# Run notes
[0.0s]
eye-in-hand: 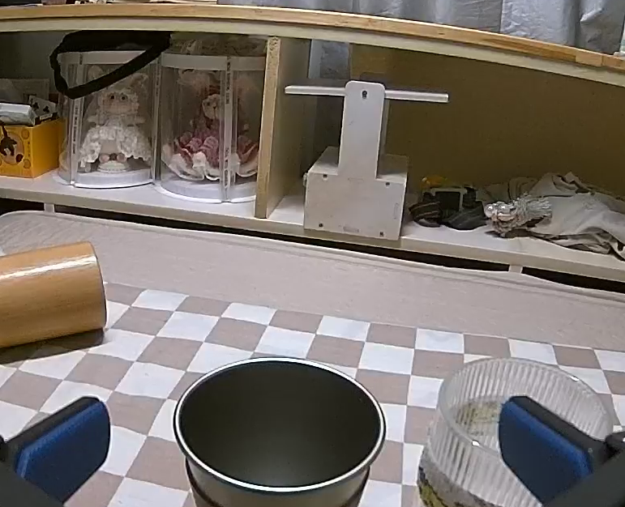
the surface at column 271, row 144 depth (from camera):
78.2 centimeters.
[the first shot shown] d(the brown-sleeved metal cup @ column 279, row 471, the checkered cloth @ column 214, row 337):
20.9 centimeters.
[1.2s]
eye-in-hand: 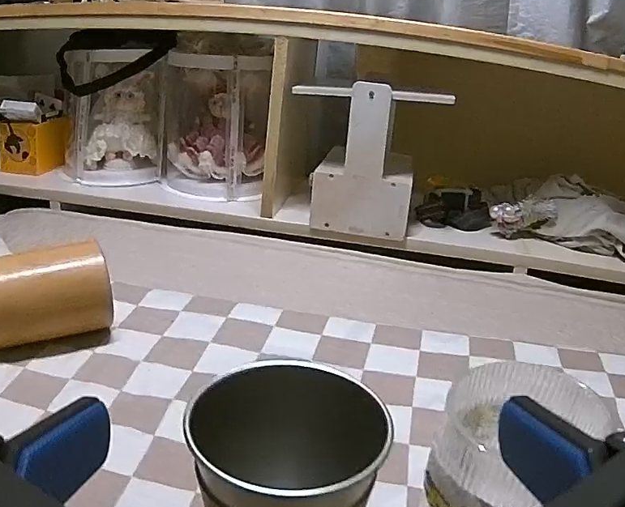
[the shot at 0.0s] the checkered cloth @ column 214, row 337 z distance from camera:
46.7 centimeters.
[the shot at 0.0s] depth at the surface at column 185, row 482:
32.4 centimeters.
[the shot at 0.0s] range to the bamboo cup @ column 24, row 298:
40.7 centimeters.
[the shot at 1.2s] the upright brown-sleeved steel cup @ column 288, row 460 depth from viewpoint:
27.4 centimeters.
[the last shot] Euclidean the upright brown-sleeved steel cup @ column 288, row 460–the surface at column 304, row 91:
56.7 centimeters.
